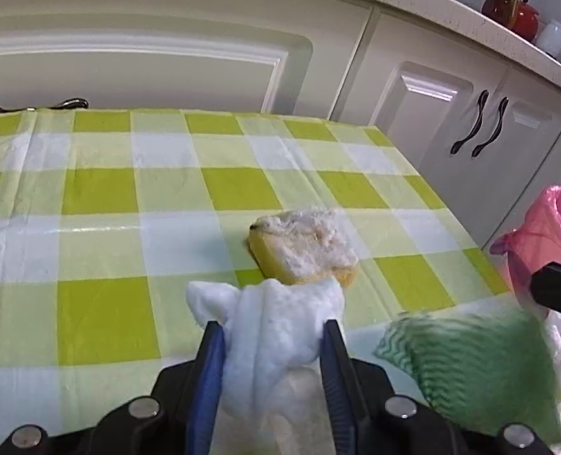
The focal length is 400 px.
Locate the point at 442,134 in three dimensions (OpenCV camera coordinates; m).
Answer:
(0.268, -0.154, 0.607)

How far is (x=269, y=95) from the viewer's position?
45.7 cm

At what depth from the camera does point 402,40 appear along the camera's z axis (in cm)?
45.3

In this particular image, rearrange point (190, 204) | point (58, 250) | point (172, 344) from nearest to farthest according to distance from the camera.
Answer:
point (172, 344) → point (58, 250) → point (190, 204)

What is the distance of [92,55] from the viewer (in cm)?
34.4

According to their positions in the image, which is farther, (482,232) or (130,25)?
(482,232)

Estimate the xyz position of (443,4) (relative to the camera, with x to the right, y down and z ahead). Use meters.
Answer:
(0.198, -0.271, 0.397)

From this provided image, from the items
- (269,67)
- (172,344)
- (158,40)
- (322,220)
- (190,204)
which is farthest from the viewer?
(269,67)

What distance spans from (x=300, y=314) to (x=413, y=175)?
1.194 feet

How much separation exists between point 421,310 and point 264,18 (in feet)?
1.070

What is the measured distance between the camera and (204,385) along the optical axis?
0.286 ft

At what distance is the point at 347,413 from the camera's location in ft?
0.260

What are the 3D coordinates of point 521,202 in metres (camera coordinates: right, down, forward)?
(0.587, -0.063, 0.839)

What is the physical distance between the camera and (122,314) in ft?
0.688

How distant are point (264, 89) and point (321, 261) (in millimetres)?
274

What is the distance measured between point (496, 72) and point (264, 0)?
0.408m

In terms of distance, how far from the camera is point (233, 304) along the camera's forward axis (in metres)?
0.124

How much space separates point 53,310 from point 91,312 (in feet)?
0.076

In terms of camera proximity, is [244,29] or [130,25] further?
[244,29]

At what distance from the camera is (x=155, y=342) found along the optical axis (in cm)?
20.3

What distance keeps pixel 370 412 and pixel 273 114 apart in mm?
444

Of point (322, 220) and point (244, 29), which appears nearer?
point (322, 220)

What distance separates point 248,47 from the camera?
0.405 m
